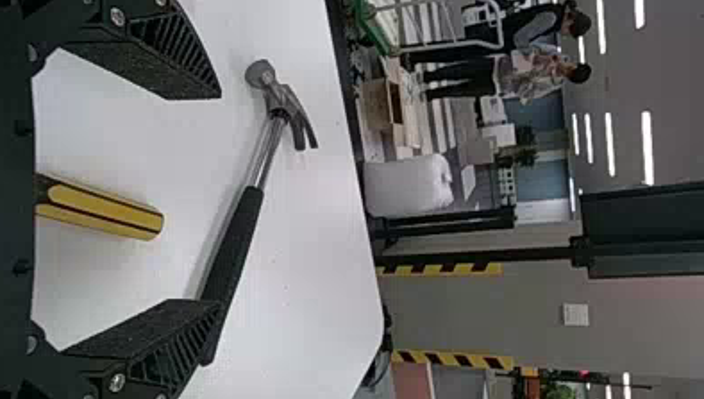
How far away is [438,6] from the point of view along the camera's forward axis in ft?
19.885

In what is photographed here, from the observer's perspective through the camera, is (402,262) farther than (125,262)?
Yes

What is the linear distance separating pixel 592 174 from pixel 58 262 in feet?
35.970

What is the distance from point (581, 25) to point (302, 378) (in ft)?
12.444

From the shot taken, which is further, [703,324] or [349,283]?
[703,324]

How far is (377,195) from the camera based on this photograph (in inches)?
96.13

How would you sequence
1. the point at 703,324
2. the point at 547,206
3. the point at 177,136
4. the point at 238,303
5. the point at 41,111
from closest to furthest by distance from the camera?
the point at 41,111 → the point at 177,136 → the point at 238,303 → the point at 703,324 → the point at 547,206

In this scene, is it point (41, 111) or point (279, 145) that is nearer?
point (41, 111)

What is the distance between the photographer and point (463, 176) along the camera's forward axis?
6753 millimetres

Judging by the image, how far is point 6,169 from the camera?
9.9 cm

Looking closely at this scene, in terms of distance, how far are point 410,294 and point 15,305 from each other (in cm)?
252.6

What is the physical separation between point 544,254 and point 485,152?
5.205 m

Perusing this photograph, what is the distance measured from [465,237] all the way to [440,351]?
75.5 cm

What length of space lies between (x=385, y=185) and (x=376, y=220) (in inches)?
10.54

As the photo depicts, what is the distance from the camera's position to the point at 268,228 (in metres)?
0.356

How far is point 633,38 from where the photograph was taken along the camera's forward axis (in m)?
5.483

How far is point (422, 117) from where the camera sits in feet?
14.596

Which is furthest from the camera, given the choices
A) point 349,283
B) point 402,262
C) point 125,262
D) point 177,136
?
point 402,262

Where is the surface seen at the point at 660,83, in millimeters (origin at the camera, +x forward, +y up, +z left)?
(4732, 1459, -3865)

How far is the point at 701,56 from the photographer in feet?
12.075

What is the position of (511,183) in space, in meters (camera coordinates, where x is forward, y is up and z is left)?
(12.823, 0.541, -5.343)

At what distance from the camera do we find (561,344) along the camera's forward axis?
7.165ft

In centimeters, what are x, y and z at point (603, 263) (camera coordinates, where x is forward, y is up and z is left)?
(142.5, -24.1, -94.0)
